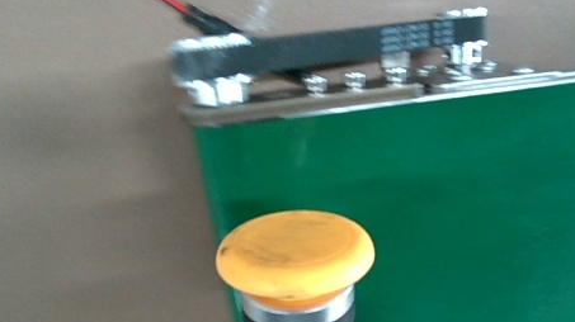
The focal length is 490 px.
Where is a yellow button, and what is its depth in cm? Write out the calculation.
Location: (297, 256)
Endpoints: (216, 260), (372, 260)
Apparent span = 372 − 216 = 156 px
Real span ≈ 3.7 cm
Distance from the camera = focal length × real span / apparent span = 490 × 3.7 / 156 = 11.6 cm
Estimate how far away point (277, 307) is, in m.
0.114
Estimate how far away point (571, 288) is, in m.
0.213
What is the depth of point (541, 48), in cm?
24.5
